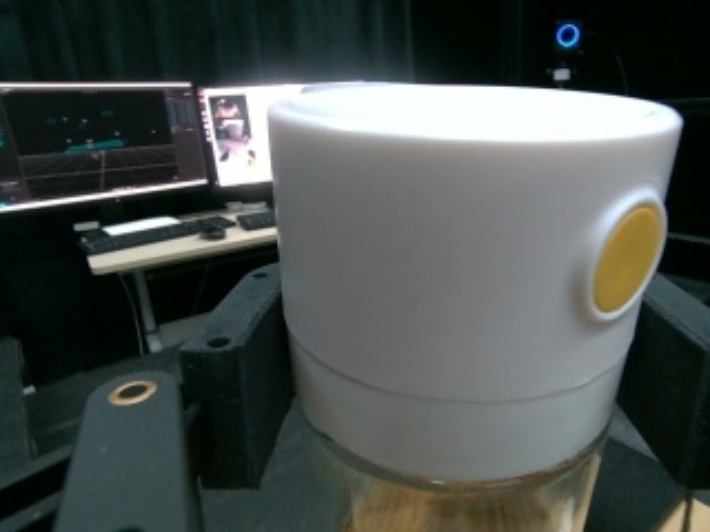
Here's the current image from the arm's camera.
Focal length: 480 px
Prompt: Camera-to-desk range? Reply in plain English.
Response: Somewhere near 1.36 metres.

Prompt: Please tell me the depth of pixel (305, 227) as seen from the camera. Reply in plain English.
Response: Depth: 0.06 metres.

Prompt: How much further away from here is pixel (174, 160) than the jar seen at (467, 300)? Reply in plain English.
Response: By about 1.63 metres.

